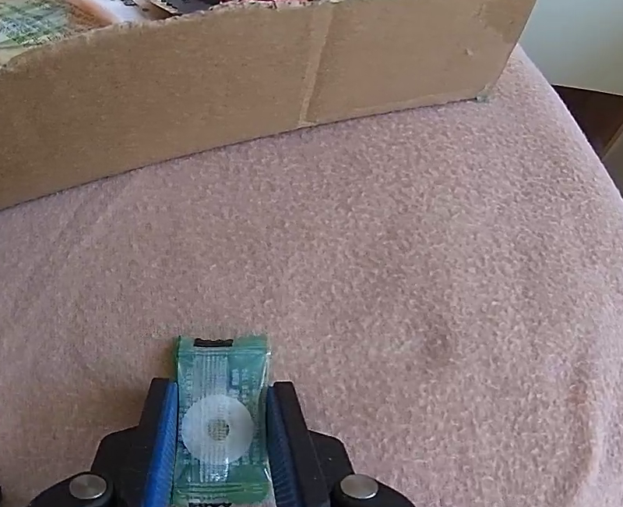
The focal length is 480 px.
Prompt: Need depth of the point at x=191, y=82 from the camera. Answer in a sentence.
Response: The camera is separated from the point at x=191, y=82 by 4.9 in.

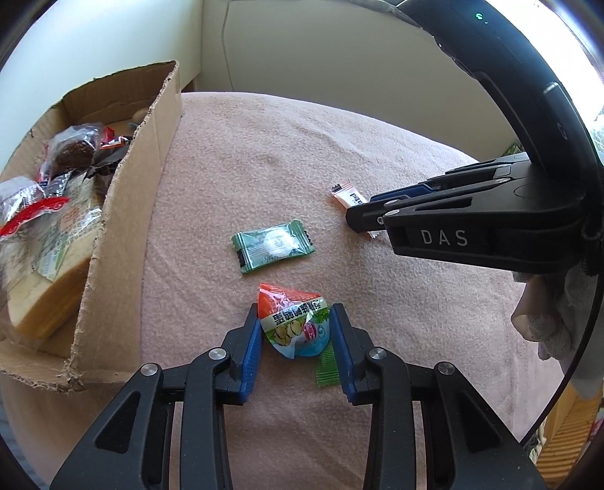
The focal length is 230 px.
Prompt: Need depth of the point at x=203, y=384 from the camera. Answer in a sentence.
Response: The camera is separated from the point at x=203, y=384 by 2.5 in.

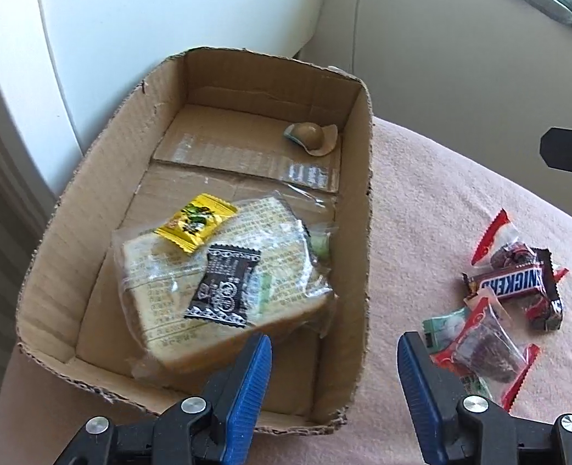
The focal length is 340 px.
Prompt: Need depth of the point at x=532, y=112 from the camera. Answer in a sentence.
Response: The camera is separated from the point at x=532, y=112 by 22.7 in.

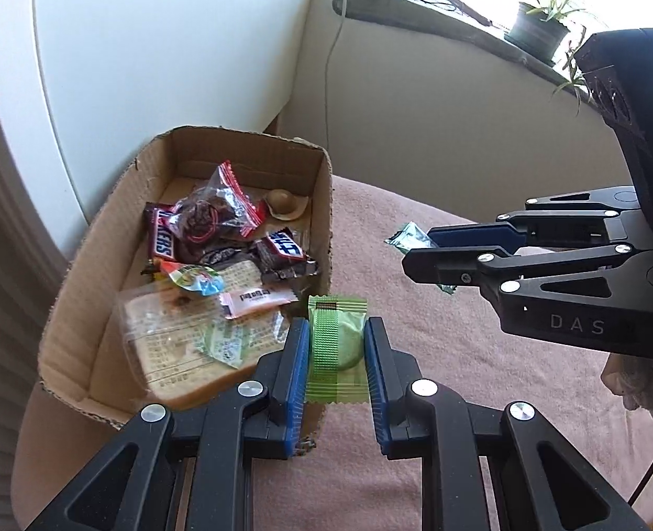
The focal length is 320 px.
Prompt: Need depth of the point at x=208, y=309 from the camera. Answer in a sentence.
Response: The camera is separated from the point at x=208, y=309 by 8.1 in.

